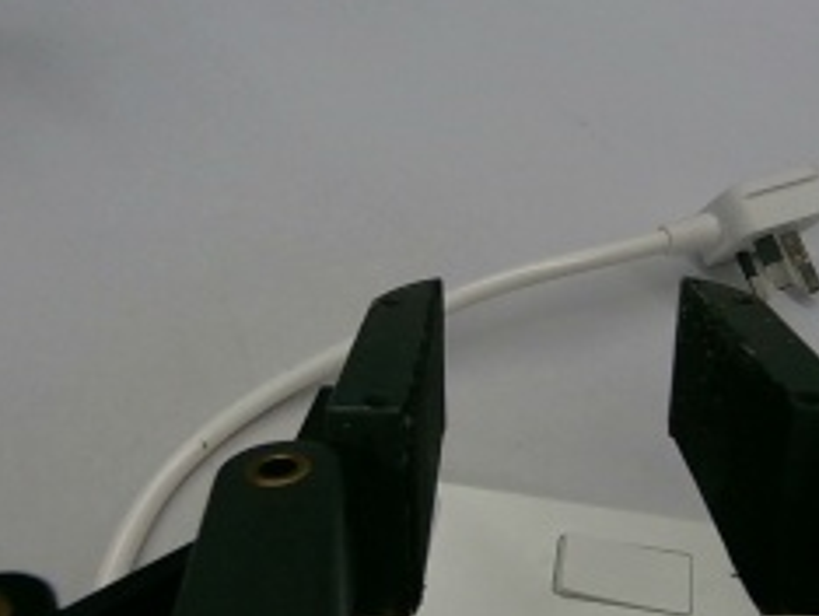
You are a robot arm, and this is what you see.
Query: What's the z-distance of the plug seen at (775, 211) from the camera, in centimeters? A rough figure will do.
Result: 23 cm
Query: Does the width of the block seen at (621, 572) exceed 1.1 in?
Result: no
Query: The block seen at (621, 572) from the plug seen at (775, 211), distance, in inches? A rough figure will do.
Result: 5 in
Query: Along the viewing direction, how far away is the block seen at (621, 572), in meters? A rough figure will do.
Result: 0.16 m
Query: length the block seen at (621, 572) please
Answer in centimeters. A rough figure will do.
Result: 3 cm
